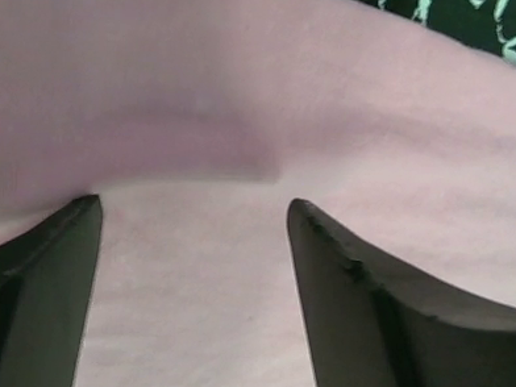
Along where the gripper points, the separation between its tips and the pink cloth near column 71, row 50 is 2.0 cm.
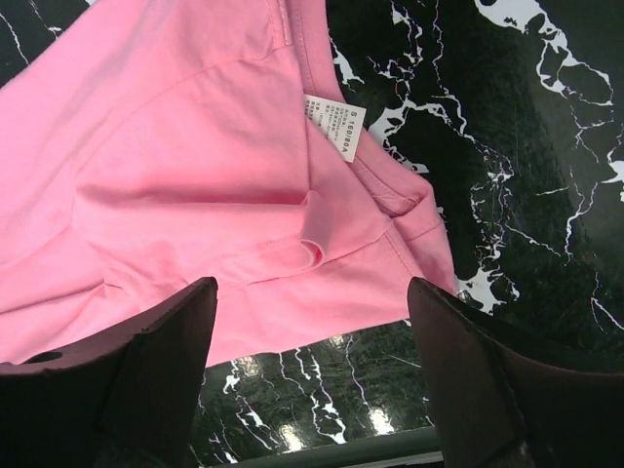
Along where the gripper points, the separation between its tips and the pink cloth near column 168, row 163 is 11.5 cm.
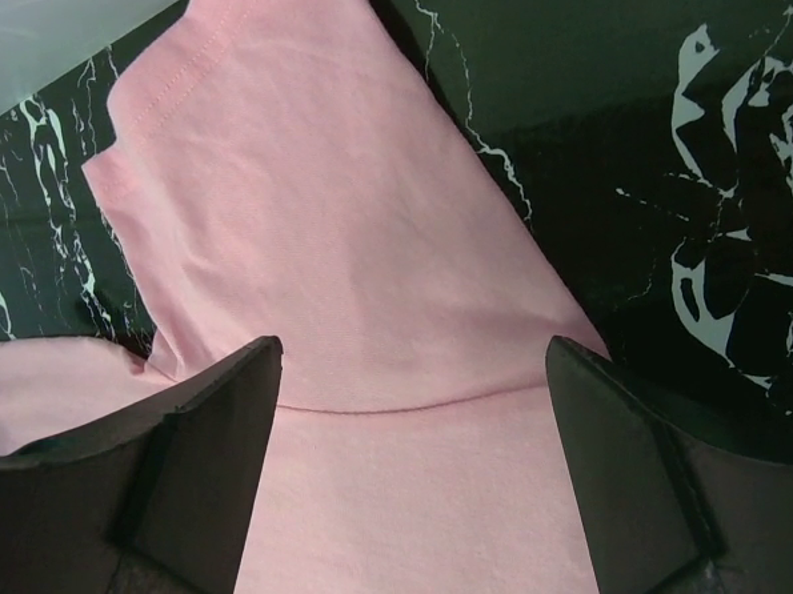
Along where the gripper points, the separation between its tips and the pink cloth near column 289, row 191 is 7.1 cm.
